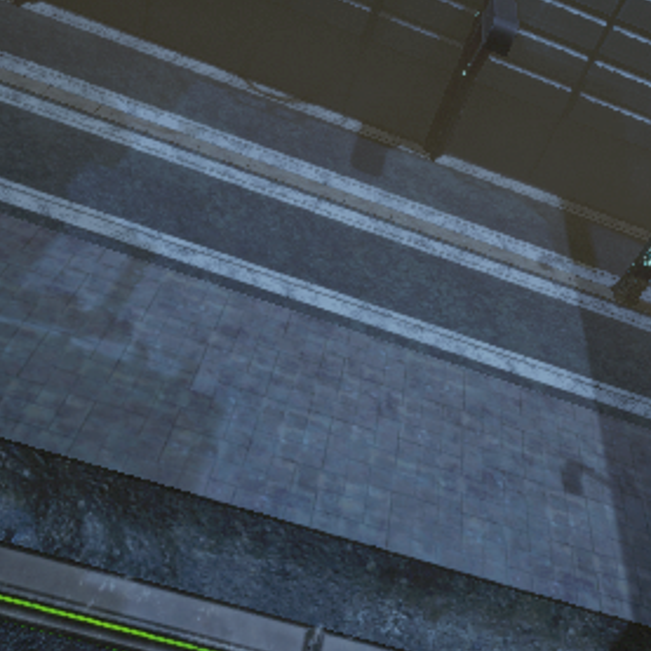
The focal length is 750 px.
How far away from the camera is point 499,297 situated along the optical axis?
17.9 meters

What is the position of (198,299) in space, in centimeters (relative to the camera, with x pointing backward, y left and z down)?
(-1472, 237, -43)

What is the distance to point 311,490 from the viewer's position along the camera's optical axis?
39.3 feet

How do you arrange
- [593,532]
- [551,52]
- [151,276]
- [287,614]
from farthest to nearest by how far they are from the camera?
[551,52] → [151,276] → [593,532] → [287,614]

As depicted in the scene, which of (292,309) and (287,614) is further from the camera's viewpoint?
(292,309)

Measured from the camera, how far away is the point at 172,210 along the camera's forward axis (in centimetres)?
1668

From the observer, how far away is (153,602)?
33.6 feet

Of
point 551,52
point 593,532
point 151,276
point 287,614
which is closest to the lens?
point 287,614

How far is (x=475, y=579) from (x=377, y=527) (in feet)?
5.87

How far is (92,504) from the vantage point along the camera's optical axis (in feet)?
37.2

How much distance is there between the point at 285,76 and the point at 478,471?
1404cm

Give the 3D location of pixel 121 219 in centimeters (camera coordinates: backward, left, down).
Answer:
(-1591, 410, -208)

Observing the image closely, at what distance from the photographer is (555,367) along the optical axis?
53.8ft

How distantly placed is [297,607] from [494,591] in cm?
317

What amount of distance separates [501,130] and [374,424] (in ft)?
40.9

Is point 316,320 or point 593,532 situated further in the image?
point 316,320

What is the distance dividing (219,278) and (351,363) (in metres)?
3.20

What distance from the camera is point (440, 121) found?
72.3 feet

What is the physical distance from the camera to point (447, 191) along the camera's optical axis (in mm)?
21223

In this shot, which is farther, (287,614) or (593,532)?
(593,532)

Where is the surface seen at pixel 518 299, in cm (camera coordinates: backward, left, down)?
(-1807, -474, -56)

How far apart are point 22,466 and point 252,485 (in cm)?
336

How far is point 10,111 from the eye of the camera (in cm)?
1772
